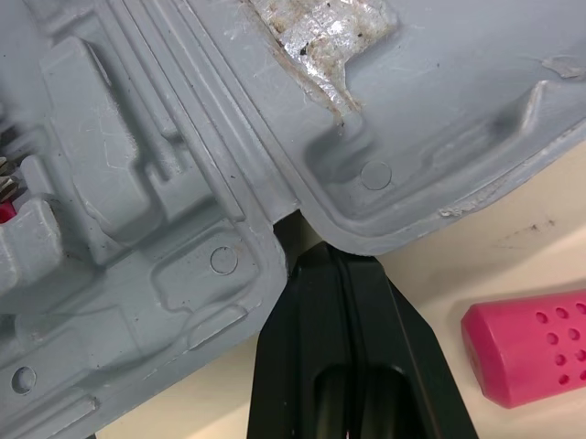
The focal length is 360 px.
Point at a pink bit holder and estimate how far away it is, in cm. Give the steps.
Location: (526, 343)
Opposite edges: (522, 298), (535, 399)
Size in pixels = sqrt((535 - 522)^2 + (399 - 298)^2) = 102 px
True size: about 2.5 cm
Distance = focal length * true size / size in pixels = 360 * 2.5 / 102 = 8.8 cm
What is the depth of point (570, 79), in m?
0.083
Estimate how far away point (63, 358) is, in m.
0.105
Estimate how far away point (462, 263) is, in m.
0.100
